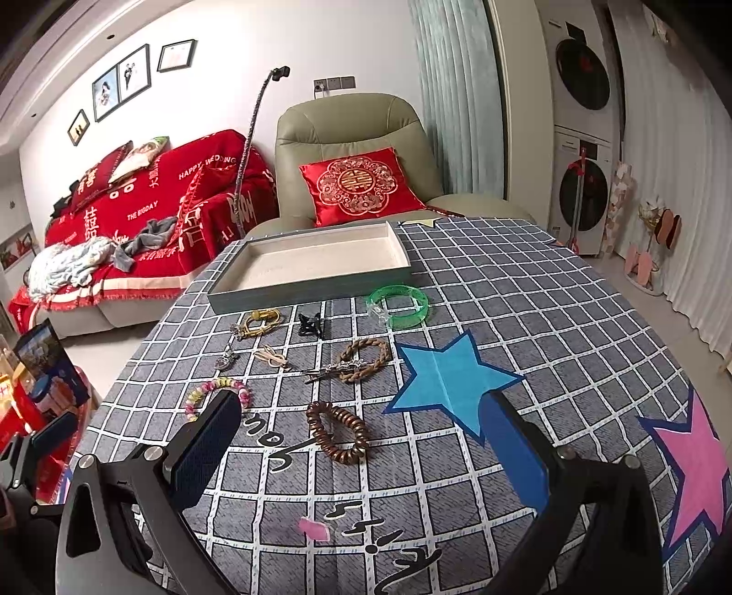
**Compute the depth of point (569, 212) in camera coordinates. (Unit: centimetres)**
Roughly 125.0 centimetres

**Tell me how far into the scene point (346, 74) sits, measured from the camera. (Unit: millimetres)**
Roughly 1303 millimetres

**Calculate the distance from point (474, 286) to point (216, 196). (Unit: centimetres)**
Roughly 111.1 centimetres

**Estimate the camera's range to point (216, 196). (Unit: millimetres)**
Roughly 1024 millimetres

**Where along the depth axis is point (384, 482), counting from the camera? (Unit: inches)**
Roughly 6.9 inches

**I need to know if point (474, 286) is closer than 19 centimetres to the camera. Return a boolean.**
False

